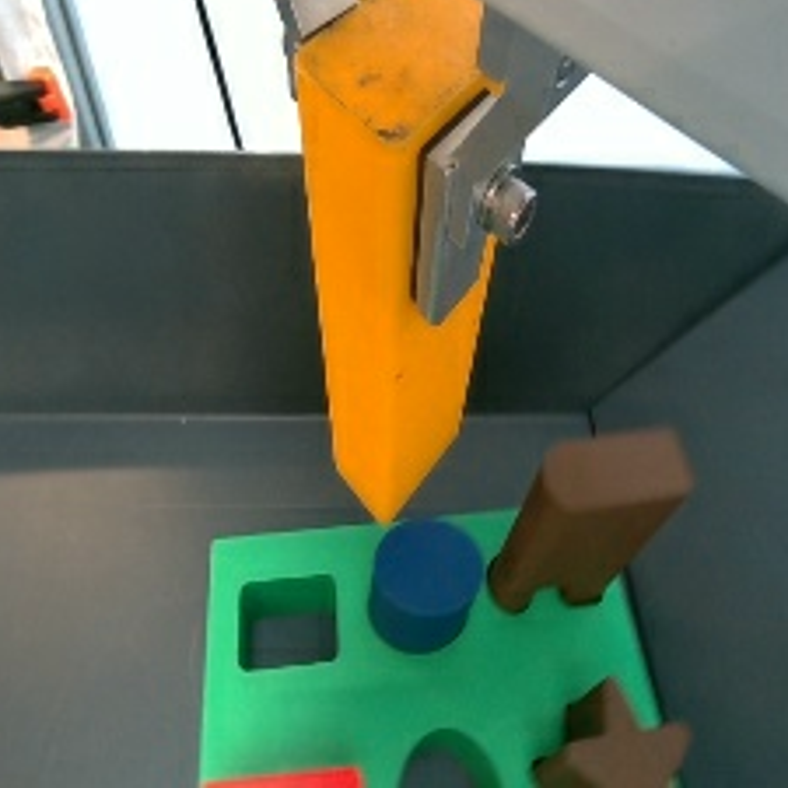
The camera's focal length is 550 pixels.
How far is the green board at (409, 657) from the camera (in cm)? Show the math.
Physical size ≈ 22.9 cm
Edges: (209, 649), (643, 668)
Size in the image = √((643 - 209)² + (668 - 649)²) = 434 px
Distance = focal length × physical size / size in the image = 550 × 22.9 / 434 = 29.0 cm
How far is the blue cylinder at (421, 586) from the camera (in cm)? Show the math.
Physical size ≈ 4.8 cm
Edges: (372, 578), (476, 595)
Size in the image = √((476 - 372)² + (595 - 578)²) = 105 px
Distance = focal length × physical size / size in the image = 550 × 4.8 / 105 = 25.1 cm
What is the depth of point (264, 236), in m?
0.34
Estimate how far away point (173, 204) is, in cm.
32.7
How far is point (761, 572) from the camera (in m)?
0.30
